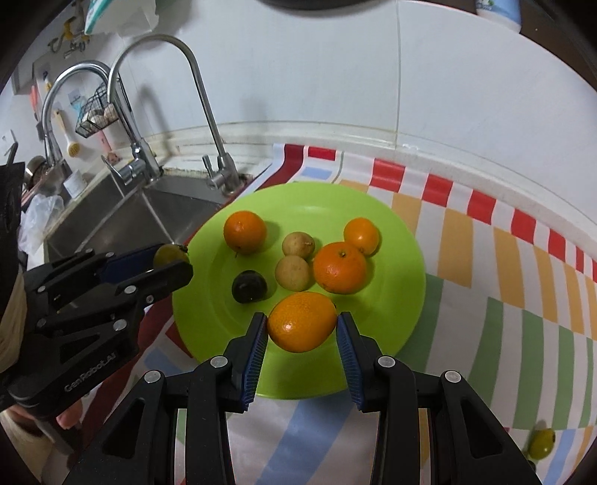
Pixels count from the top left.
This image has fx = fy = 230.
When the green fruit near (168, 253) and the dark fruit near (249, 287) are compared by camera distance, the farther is the dark fruit.
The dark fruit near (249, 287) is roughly 2.8 cm across.
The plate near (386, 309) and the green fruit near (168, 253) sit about 16.3 cm from each other.
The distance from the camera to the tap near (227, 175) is 30.4 cm.
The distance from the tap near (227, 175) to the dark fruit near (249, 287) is 20.5 cm.
